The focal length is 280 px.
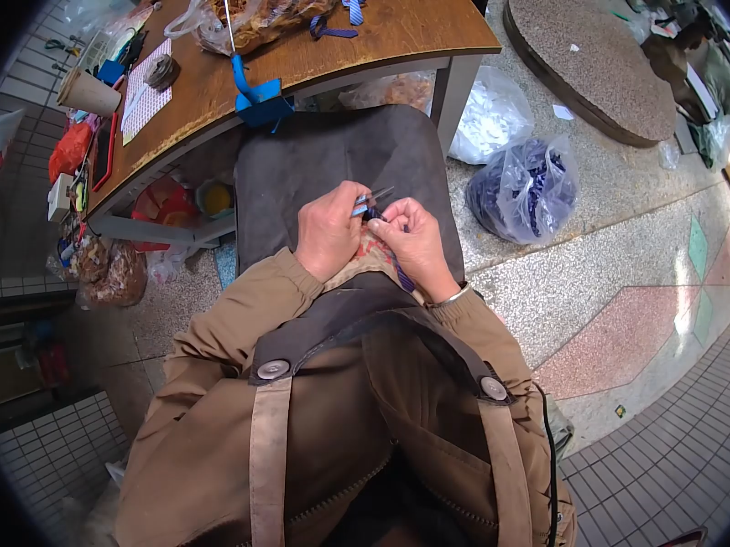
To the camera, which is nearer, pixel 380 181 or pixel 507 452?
pixel 507 452

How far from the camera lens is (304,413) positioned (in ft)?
0.504

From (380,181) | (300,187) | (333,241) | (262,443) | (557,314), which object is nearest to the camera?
(262,443)

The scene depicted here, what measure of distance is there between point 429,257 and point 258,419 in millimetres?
249

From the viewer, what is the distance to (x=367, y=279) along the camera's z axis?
34.5 cm

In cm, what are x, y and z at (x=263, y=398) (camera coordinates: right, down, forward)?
(-6.8, 8.2, 16.4)

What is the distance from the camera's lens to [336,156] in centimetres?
43.9

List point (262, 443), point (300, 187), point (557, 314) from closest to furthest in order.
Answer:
point (262, 443) → point (300, 187) → point (557, 314)

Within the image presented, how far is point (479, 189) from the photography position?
2.742 ft

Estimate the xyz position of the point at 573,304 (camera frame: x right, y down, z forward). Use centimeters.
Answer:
(80.5, 12.5, 86.3)

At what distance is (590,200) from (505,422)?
114.0 centimetres

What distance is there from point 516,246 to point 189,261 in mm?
1390

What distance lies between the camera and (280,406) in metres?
0.157

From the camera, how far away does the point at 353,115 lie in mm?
412

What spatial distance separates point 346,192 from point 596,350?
3.910ft

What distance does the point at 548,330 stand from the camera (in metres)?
0.887

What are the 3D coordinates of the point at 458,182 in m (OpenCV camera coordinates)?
(0.335, -0.328, 0.935)

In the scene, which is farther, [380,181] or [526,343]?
[526,343]

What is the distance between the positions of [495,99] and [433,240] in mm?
833

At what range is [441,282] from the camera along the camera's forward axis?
1.074 feet

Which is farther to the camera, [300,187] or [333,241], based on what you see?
[300,187]

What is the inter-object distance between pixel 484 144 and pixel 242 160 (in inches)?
29.86

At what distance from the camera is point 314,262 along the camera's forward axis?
0.322 m
